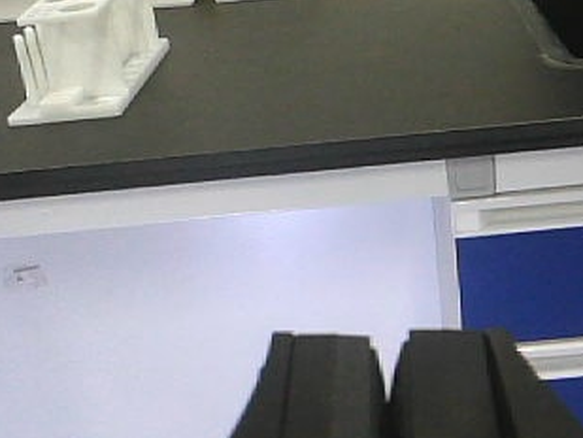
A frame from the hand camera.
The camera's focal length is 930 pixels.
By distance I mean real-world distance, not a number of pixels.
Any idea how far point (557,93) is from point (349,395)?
approx 701 millimeters
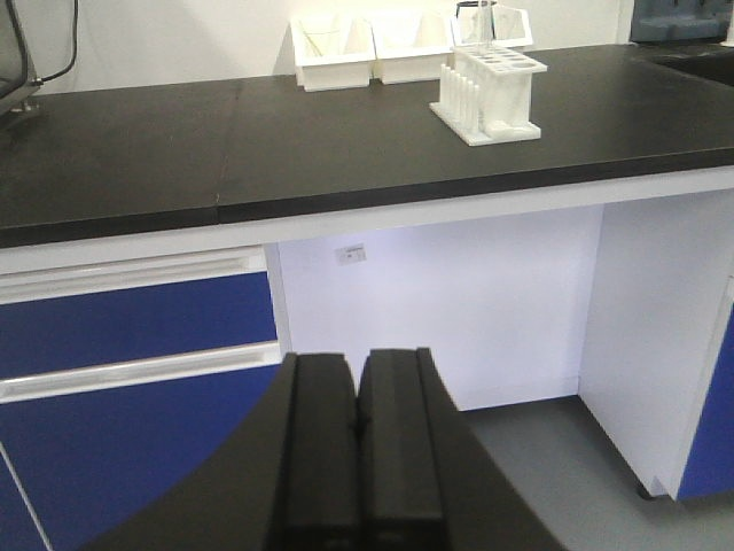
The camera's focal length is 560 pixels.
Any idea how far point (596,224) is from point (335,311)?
approx 572 millimeters
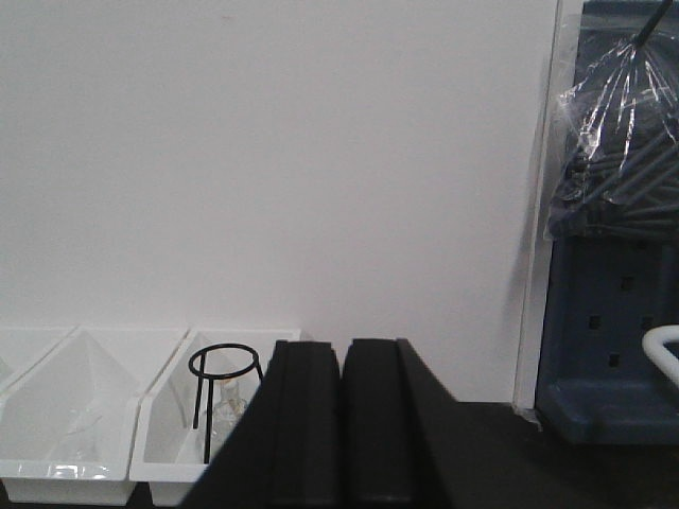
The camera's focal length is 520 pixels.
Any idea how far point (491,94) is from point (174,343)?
approx 529 millimeters
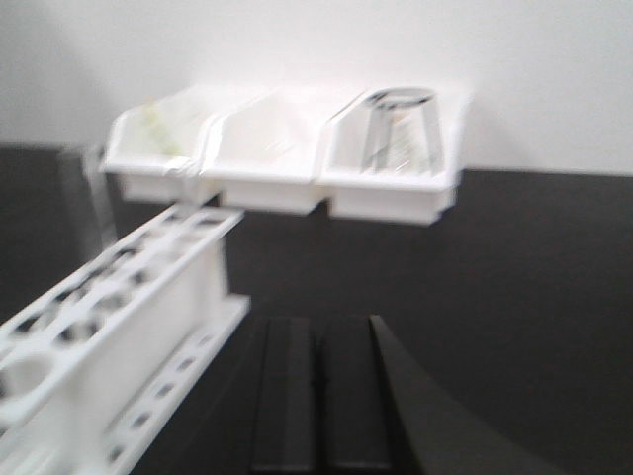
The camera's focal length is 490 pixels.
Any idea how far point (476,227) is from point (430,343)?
approx 226 millimeters
